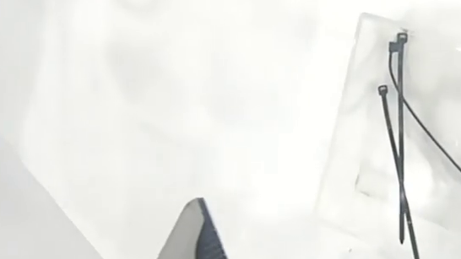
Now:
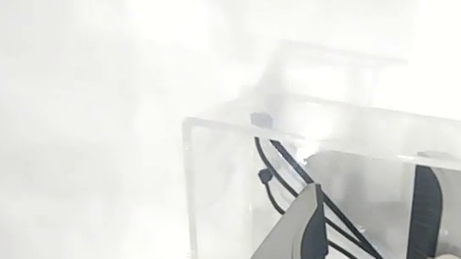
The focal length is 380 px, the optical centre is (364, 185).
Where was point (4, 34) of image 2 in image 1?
[246, 19]
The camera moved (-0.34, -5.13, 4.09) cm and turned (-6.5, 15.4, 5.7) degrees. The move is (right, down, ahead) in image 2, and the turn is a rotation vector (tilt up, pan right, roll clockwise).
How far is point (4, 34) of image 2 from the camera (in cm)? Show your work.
In image 1: (246, 19)
Lens distortion: small
Corrected for the turn = (246, 19) rotated by (6.5, -15.4, -5.7) degrees = (85, -44)
Parallax in x = 85 - 4 = 81 px
Pixels from centre = 85 - 364 = -279 px
Depth = (focal length * move right - pixels from centre * move ahead) / parallax = (380 * (-0.34) - (-279) * 4.09) / 81 = (-129.2 - (-1141.11)) / 81 = 1011.91 / 81 = 12.5 cm
